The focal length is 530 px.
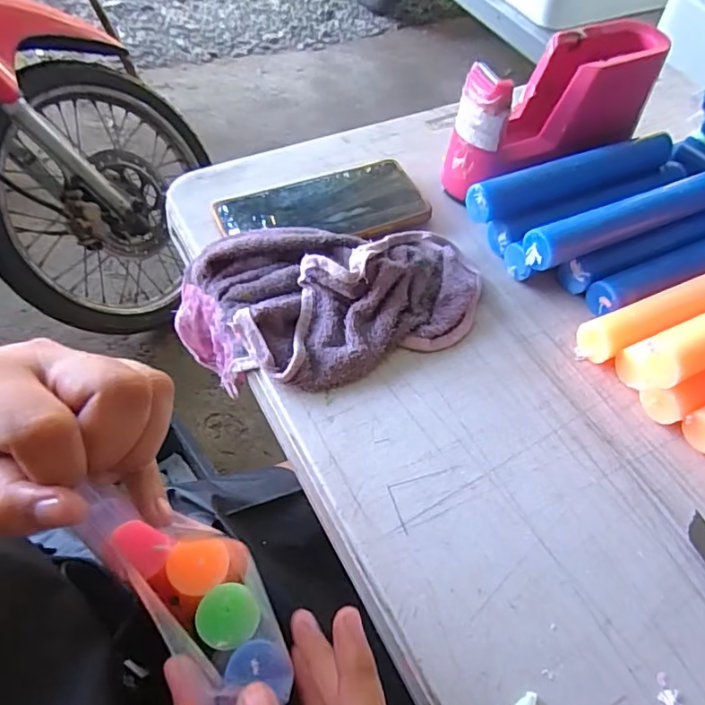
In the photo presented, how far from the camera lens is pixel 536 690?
0.813 feet

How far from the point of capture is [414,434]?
0.333 metres

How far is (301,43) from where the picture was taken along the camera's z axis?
2.118 m

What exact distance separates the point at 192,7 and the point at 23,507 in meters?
2.461

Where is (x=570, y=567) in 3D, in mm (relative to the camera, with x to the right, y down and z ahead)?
(122, 121, 283)

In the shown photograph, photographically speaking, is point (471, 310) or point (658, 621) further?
point (471, 310)

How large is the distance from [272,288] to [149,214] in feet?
3.052

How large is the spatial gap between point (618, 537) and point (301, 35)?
2.296 metres

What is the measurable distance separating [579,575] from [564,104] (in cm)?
35.5

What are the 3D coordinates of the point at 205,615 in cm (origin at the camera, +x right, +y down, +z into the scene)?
(-6.7, 12.2, 24.1)

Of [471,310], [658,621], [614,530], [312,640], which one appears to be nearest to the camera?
[312,640]

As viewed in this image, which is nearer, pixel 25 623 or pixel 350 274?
pixel 25 623

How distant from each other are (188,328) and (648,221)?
36.2 cm

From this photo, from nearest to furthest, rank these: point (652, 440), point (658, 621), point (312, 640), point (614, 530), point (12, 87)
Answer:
point (312, 640) → point (658, 621) → point (614, 530) → point (652, 440) → point (12, 87)

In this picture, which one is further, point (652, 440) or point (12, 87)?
point (12, 87)

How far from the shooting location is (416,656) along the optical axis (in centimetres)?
26.1

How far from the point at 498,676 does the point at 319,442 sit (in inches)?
6.40

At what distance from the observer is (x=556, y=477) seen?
0.316 m

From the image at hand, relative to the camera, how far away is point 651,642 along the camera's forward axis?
26.1 centimetres

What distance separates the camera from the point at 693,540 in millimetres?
290

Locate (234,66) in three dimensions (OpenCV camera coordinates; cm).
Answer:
(-40.3, -98.3, 197.6)

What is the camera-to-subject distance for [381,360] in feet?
1.198

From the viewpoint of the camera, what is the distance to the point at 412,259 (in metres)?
0.384
